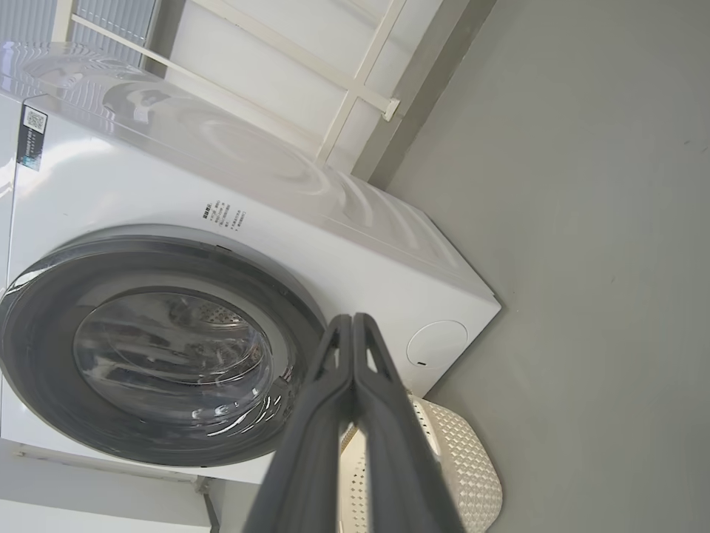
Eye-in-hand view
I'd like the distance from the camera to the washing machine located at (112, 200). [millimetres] 402 millimetres
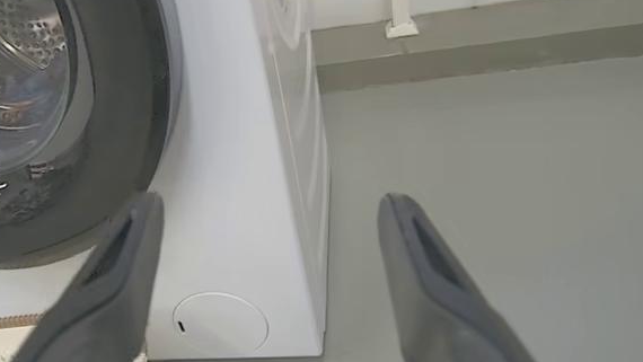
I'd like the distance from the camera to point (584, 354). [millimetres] 629 millimetres
